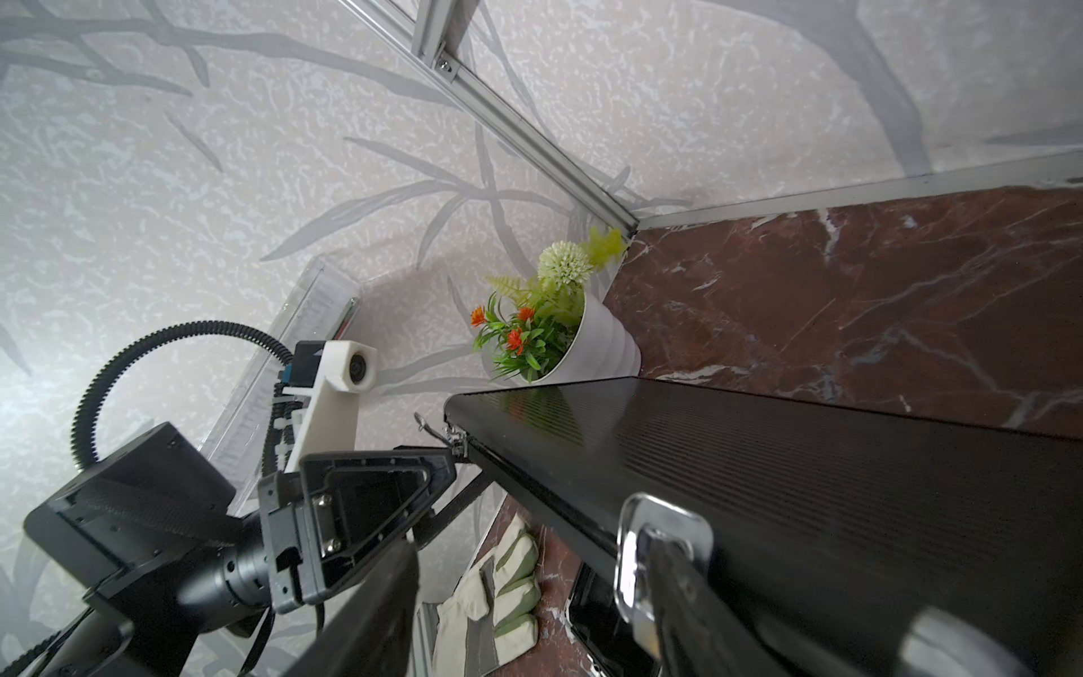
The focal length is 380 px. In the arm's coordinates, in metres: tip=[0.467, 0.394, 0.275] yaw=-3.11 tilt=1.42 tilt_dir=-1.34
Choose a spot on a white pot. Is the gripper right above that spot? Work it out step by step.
White pot: at (603, 354)
Spot straight below the gripper: (618, 588)
Error right in the image ≈ -0.101 m
Error up in the image ≈ 0.279 m
Image right, in the arm's axes = (cos(yaw), sin(yaw)) = (cos(-3.11), sin(-3.11)) = (-1.000, -0.032)
Image up, in the arm's axes = (-sin(yaw), cos(yaw)) = (0.032, -1.000)
Move = error right × image right + error up × image up = -0.101 × (-1.000, -0.032) + 0.279 × (0.032, -1.000) = (0.110, -0.276) m
Goal = tip + move = (0.467, 0.394) + (0.110, -0.276) = (0.577, 0.118) m
Distance to move = √(0.110² + (-0.276)²) = 0.297 m
Lined up (within 0.02 m)? 0.297 ≥ 0.02, so no
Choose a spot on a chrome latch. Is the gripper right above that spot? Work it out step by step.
Chrome latch: at (652, 520)
Spot straight below the gripper: (618, 588)
Error right in the image ≈ 0.022 m
Error up in the image ≈ 0.007 m
Image right, in the arm's axes = (cos(yaw), sin(yaw)) = (cos(-3.11), sin(-3.11)) = (-1.000, -0.032)
Image up, in the arm's axes = (-sin(yaw), cos(yaw)) = (0.032, -1.000)
Move = error right × image right + error up × image up = 0.022 × (-1.000, -0.032) + 0.007 × (0.032, -1.000) = (-0.022, -0.008) m
Goal = tip + move = (0.467, 0.394) + (-0.022, -0.008) = (0.445, 0.386) m
Distance to move = √((-0.022)² + (-0.008)²) = 0.023 m
Lined up (within 0.02 m)? 0.023 ≥ 0.02, so no
